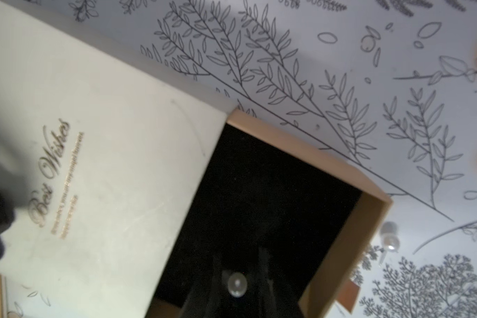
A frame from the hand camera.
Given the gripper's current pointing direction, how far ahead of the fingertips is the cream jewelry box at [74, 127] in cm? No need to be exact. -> 1 cm.
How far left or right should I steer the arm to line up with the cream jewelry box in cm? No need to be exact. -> 6 cm left.
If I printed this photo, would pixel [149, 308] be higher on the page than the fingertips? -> No.
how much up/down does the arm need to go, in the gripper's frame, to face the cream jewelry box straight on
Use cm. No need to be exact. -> 5 cm up.
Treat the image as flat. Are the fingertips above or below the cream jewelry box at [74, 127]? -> Below.
